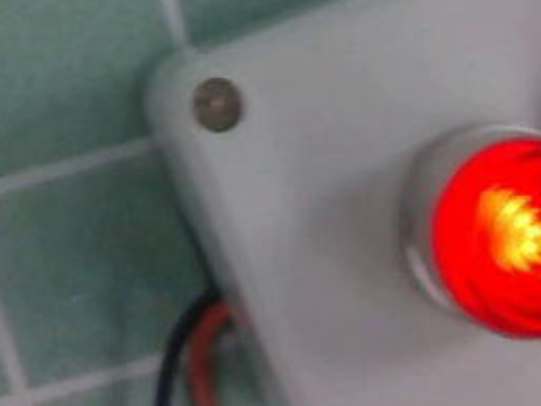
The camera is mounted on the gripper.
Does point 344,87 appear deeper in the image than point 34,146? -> nope
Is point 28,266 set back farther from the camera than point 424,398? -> yep
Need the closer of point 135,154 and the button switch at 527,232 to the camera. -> The button switch at 527,232 is closer.
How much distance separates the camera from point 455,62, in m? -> Maybe 0.173 meters.
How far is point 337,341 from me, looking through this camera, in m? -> About 0.173 meters from the camera.
